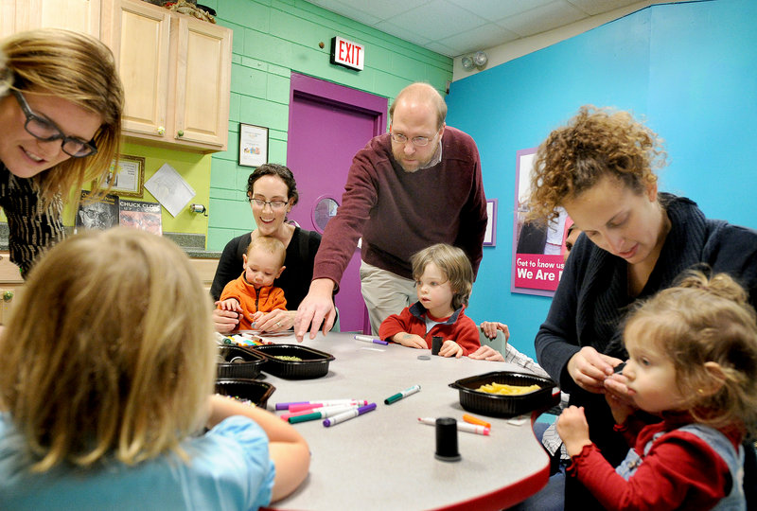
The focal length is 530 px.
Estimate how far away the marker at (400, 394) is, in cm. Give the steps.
Opposite edges: (384, 403), (421, 386)
Actual span across the line of sight ≈ 8.5 cm
Span in the image = sqrt((421 - 384)^2 + (403 - 386)^2) = 41 px
Distance = focal length * actual span / span in the image = 530 * 8.5 / 41 = 109.9 cm
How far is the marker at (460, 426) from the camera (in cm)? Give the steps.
Opposite edges: (418, 418), (490, 431)
Actual span across the line of sight ≈ 12.9 cm
Span in the image = sqrt((490 - 418)^2 + (431 - 418)^2) = 73 px
Distance = focal length * actual span / span in the image = 530 * 12.9 / 73 = 93.7 cm
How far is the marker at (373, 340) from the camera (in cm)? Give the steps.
Opposite edges: (354, 336), (388, 343)
Actual span across the line of sight ≈ 12.1 cm
Span in the image = sqrt((388 - 354)^2 + (343 - 336)^2) = 35 px
Distance = focal length * actual span / span in the image = 530 * 12.1 / 35 = 183.2 cm
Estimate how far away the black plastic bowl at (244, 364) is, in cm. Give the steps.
Opposite edges: (217, 361), (265, 361)
Actual span across the line of sight ≈ 10.6 cm
Span in the image = 265 - 217 = 48 px
Distance = focal length * actual span / span in the image = 530 * 10.6 / 48 = 117.0 cm
